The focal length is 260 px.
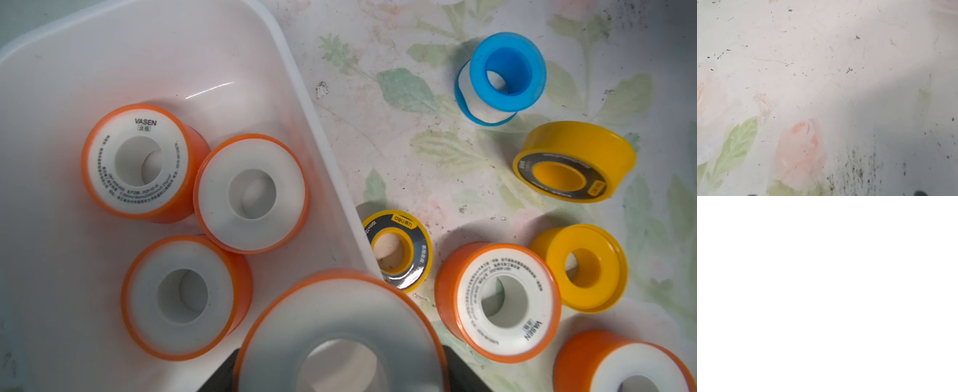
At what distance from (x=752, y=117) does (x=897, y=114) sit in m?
0.132

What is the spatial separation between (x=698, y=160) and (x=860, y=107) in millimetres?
158

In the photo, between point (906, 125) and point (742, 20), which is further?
point (742, 20)

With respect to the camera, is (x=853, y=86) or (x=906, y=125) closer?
(x=906, y=125)

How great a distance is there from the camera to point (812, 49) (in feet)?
0.828

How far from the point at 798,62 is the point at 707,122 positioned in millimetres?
107

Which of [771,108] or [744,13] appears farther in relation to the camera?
[744,13]

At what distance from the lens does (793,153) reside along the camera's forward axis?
0.220m

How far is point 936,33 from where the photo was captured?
0.213 metres

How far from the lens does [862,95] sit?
216 millimetres

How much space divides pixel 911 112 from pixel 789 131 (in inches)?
4.00

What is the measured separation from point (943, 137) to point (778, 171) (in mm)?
127

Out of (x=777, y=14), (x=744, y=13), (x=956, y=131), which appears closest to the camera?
(x=956, y=131)

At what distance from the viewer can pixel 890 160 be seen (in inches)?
7.54

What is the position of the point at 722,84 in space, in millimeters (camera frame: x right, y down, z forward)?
(-112, -15, 277)

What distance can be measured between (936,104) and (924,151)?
33mm

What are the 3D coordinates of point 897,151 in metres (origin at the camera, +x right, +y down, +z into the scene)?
(0.050, 0.034, 0.192)

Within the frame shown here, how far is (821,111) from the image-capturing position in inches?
8.84

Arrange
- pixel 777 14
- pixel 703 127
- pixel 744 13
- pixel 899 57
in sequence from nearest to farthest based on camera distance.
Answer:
pixel 899 57, pixel 703 127, pixel 777 14, pixel 744 13

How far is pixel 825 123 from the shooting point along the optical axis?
220 millimetres

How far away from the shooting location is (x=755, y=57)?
0.904 feet

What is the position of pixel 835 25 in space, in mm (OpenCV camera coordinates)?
(9, -69, 254)

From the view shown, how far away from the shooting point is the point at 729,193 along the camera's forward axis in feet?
0.745
